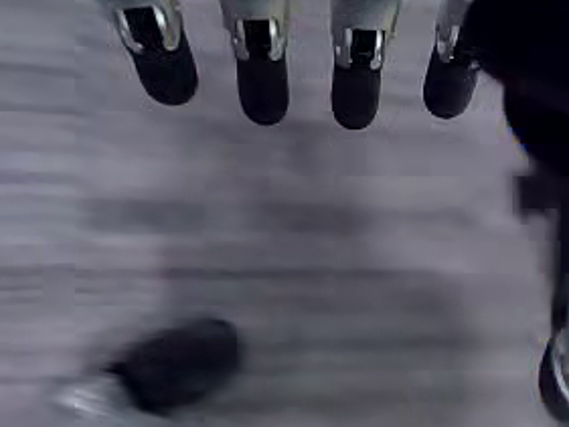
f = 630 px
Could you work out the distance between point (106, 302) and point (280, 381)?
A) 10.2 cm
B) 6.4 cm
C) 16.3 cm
C)
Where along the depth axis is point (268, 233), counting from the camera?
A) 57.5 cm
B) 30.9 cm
A)
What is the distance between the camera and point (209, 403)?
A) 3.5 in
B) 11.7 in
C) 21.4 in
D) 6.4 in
C)
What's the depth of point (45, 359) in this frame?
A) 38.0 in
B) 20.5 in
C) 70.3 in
B)
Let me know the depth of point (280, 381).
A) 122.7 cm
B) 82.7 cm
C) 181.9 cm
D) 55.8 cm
D)
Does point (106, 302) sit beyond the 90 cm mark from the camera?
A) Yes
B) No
B)
